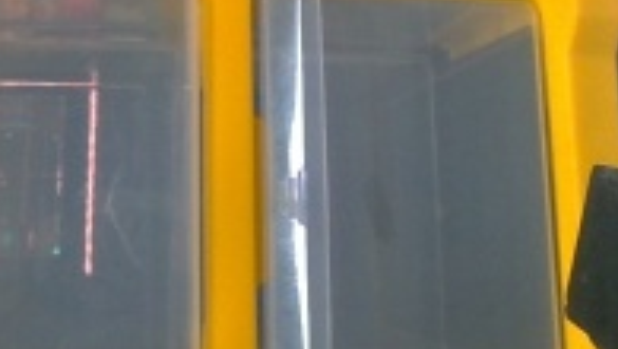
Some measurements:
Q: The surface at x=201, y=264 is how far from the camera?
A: Close to 165 millimetres.
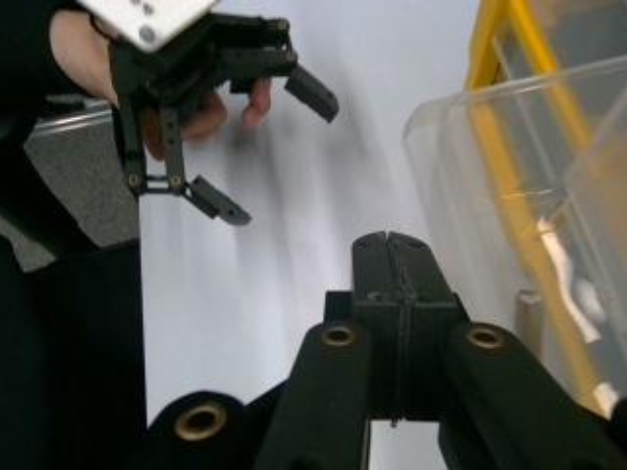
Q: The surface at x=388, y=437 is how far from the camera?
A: Close to 276 millimetres.
